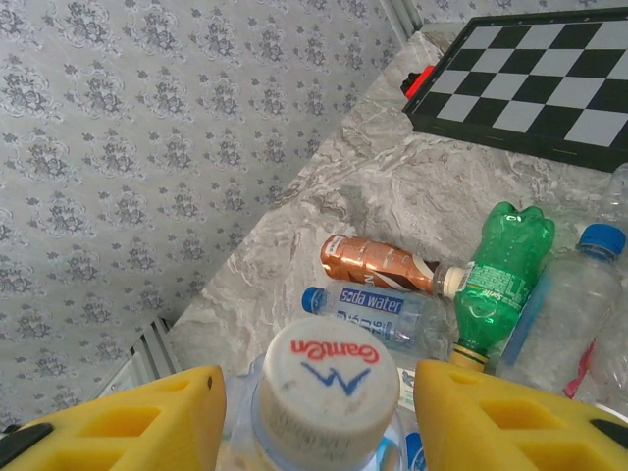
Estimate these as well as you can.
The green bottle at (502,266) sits 33.4 cm from the camera.
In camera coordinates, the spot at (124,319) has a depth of 66.7 cm.
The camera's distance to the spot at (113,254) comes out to 61.2 cm.
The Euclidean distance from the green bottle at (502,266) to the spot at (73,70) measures 55.5 cm.
